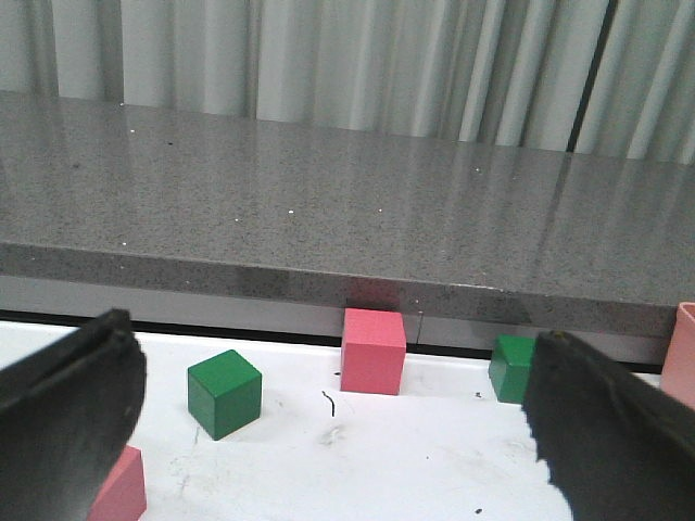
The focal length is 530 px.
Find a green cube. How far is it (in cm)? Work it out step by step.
Position in the image: (223, 382)
Edges: (188, 410), (260, 374)
Size in pixels = √((260 − 188)² + (410 − 374)²) = 80 px
True size ≈ 7.5 cm
Depth = focal length × true size ÷ size in pixels = 530 × 7.5 ÷ 80 = 49.7 cm
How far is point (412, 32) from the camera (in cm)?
108.0
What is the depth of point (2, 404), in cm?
6.4
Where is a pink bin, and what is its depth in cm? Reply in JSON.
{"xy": [679, 366], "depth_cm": 54.6}
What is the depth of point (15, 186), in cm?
67.4
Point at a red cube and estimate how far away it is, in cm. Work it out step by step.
Position in the image: (373, 333)
Edges: (369, 392), (377, 311)
Size in pixels = √((377 − 369)² + (392 − 311)²) = 81 px
True size ≈ 8.1 cm
Depth = focal length × true size ÷ size in pixels = 530 × 8.1 ÷ 81 = 53.0 cm
